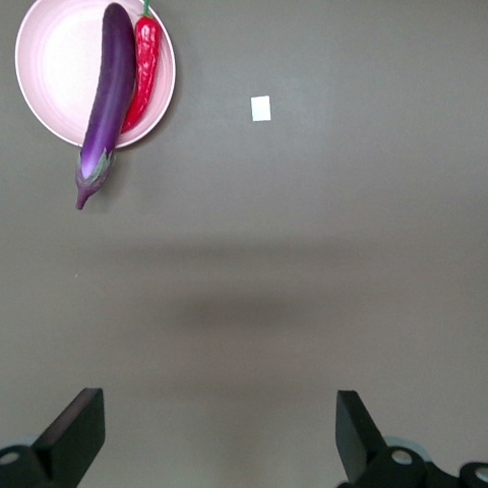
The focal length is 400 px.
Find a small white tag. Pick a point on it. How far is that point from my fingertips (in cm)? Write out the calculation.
Where the fingertips would meet: pixel (222, 397), depth: about 16.4 cm
Small white tag: pixel (261, 109), depth: about 52.1 cm
Forward = object depth - fingertip depth = 52.1 - 16.4 = 35.7 cm
Right of the fingertips: about 3.0 cm
Down from the fingertips: about -24.6 cm
Distance = sqrt(forward^2 + right^2 + down^2) = sqrt(35.7^2 + 3.0^2 + (-24.6)^2) = 43.5 cm
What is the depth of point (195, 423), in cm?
61.5
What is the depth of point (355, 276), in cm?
56.7
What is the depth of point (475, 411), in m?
0.612
